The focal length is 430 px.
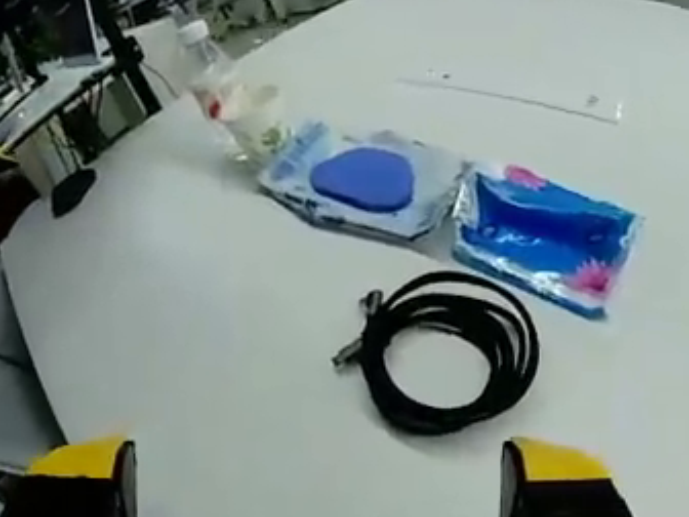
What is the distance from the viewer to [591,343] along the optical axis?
0.24 meters

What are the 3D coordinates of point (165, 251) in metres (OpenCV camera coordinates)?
(-0.187, -0.007, 0.424)

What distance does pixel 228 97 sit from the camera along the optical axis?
1.464 ft

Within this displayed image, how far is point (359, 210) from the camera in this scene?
0.38 m

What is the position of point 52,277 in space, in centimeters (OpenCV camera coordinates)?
(-36.5, 2.6, 45.3)

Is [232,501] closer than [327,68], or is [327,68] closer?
[232,501]

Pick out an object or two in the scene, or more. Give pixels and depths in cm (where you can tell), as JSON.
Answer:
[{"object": "blue packet", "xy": [548, 236], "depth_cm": 29.8}, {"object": "cable coil", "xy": [452, 349]}, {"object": "bottle", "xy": [214, 85], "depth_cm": 43.1}, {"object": "disc bag", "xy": [366, 179], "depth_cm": 39.5}]

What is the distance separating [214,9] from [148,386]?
4.87 m

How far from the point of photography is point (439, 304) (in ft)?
0.94

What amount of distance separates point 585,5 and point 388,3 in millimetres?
455

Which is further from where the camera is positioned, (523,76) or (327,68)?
(327,68)

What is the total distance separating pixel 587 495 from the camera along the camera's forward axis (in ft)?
0.25

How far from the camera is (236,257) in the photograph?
38.5 centimetres

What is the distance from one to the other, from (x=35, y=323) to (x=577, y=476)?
0.52 m

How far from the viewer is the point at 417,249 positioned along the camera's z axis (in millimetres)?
338

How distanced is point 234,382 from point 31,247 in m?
0.47

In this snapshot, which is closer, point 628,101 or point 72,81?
point 628,101

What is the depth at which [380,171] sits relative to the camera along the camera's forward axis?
0.40 meters
